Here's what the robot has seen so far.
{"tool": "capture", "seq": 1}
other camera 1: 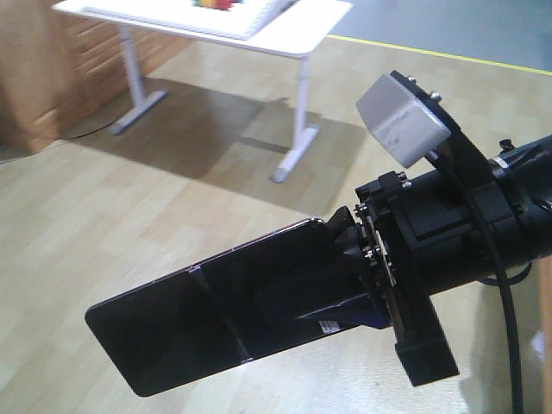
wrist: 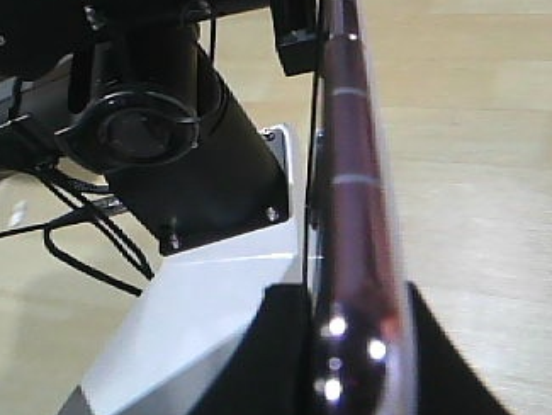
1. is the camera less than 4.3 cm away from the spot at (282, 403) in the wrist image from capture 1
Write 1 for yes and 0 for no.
0
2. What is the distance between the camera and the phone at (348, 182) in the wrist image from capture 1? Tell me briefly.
Approximately 11.0 cm.
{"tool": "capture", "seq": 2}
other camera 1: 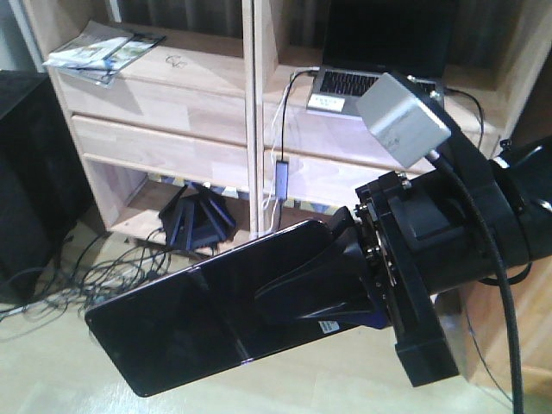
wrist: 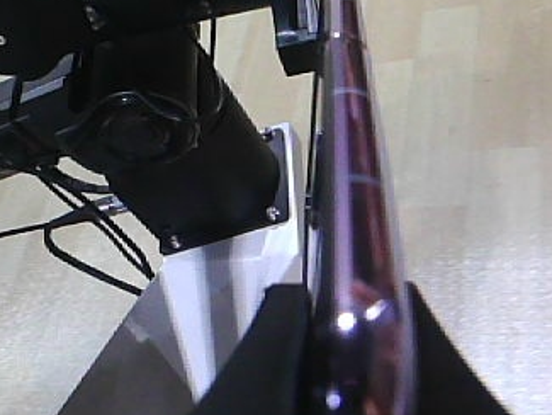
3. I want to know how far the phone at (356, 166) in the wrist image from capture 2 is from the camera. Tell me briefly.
The phone at (356, 166) in the wrist image from capture 2 sits about 11.1 cm away.
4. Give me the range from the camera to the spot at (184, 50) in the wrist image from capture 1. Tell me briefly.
It's 43.0 cm away.
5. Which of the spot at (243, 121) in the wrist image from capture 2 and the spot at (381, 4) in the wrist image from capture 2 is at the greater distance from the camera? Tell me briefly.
the spot at (381, 4) in the wrist image from capture 2
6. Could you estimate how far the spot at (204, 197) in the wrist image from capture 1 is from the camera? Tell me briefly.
Depth: 48.3 cm.
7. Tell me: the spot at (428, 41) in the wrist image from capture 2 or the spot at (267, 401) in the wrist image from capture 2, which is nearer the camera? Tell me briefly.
The spot at (267, 401) in the wrist image from capture 2 is nearer.
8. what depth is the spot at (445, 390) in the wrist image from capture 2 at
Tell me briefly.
Looks like 8.9 cm.
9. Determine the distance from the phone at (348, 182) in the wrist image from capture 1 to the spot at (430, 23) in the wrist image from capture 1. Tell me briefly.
About 168.2 cm.
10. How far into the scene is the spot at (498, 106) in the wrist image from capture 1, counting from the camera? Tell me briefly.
Depth: 154.4 cm.
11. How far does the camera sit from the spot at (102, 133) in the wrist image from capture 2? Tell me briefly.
It's about 42.2 cm away.
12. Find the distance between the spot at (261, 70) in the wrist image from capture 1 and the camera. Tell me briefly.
183.4 cm or so.
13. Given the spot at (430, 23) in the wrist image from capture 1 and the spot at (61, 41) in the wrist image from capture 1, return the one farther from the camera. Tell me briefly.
It would be the spot at (430, 23) in the wrist image from capture 1.
